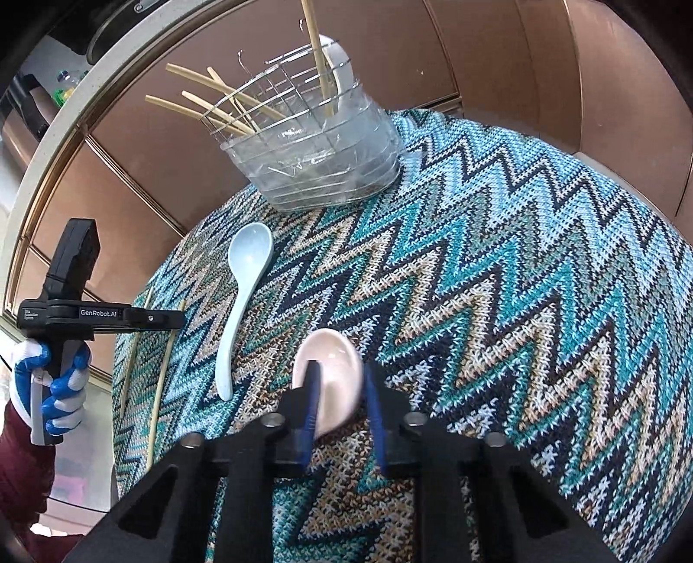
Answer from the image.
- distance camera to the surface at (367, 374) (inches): 4.4
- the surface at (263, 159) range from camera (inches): 7.5
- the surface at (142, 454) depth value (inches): 6.8
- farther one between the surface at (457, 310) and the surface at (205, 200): surface at (205, 200)
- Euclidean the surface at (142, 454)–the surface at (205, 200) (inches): 14.4
